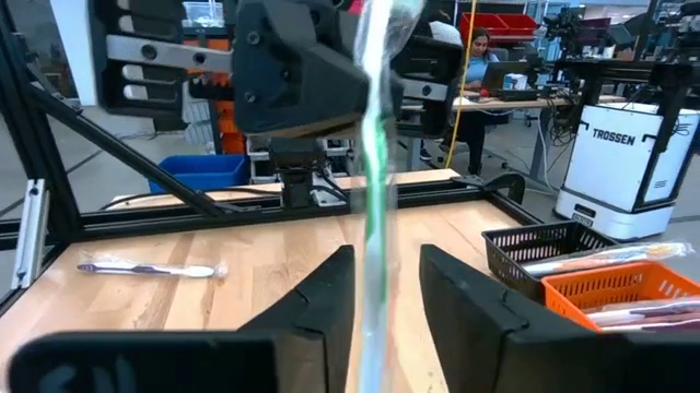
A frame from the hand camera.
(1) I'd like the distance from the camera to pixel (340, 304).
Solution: 0.07 m
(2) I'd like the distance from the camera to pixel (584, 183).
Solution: 2.29 m
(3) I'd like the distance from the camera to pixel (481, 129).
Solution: 2.87 m
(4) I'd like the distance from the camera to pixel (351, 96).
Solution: 0.11 m
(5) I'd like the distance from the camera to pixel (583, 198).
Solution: 2.31 m
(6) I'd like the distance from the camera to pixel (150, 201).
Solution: 0.67 m
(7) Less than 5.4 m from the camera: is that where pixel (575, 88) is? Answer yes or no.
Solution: yes
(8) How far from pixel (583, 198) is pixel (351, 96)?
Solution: 2.67 m
